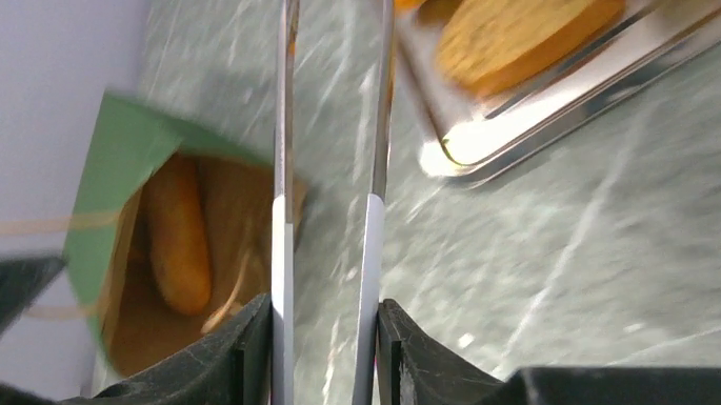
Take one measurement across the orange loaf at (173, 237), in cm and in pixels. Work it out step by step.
Real span ≈ 6.4 cm
Edges: (150, 240), (205, 233)
Span in pixels = sqrt((205 - 150)^2 + (240 - 233)^2) = 55 px
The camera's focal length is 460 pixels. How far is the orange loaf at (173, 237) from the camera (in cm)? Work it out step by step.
Depth = focal length * real span / span in pixels = 460 * 6.4 / 55 = 53.5 cm
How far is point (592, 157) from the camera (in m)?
0.26
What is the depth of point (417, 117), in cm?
34.4
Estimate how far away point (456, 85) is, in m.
0.30
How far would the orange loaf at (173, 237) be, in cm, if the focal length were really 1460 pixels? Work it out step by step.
Depth = focal length * real span / span in pixels = 1460 * 6.4 / 55 = 169.9 cm
